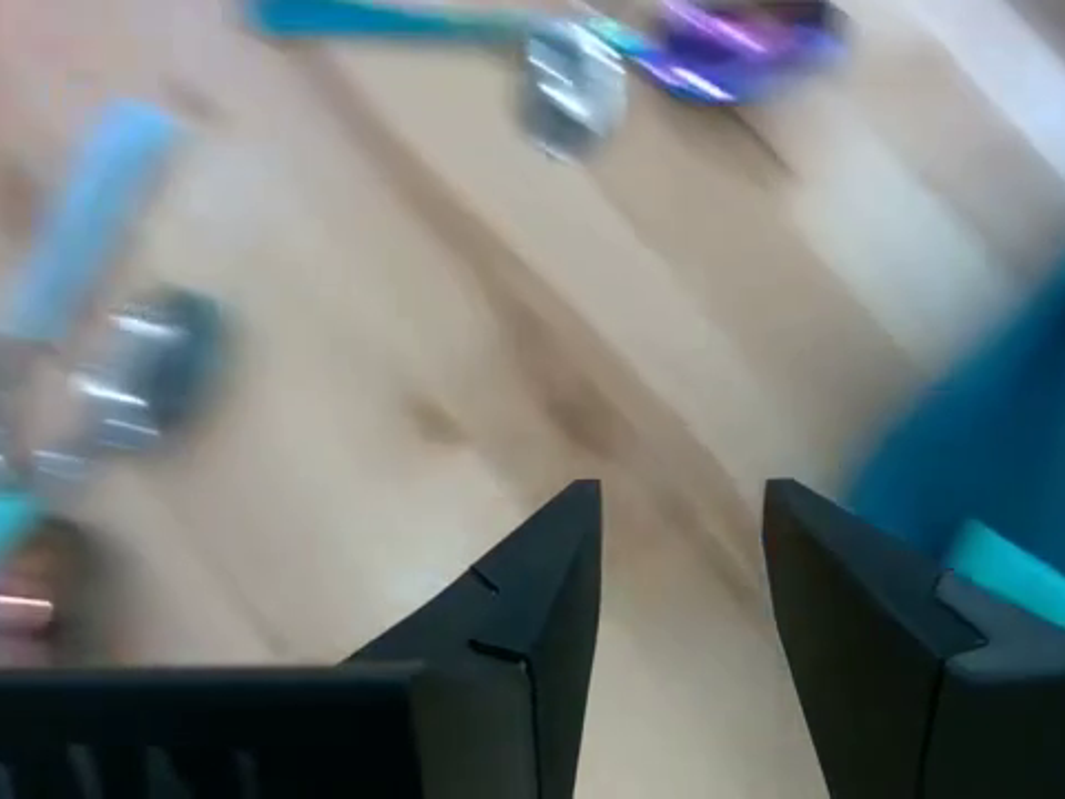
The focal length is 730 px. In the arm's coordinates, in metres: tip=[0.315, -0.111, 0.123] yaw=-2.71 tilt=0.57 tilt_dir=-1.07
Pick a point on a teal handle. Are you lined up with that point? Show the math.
Teal handle: at (129, 143)
Spot straight below the gripper: (684, 536)
Error right in the picture ≈ -0.190 m
Error up in the picture ≈ 0.132 m
Picture right, in the arm's axes = (cos(yaw), sin(yaw)) = (cos(-2.71), sin(-2.71)) = (-0.908, -0.418)
Picture up, in the arm's axes = (-sin(yaw), cos(yaw)) = (0.418, -0.908)
Move = error right × picture right + error up × picture up = -0.190 × (-0.908, -0.418) + 0.132 × (0.418, -0.908) = (0.228, -0.040) m
Goal = tip + move = (0.315, -0.111) + (0.228, -0.040) = (0.543, -0.151) m
Length of the move = √(0.228² + (-0.040)²) = 0.231 m
Lined up (within 0.02 m)? 0.231 ≥ 0.02, so no
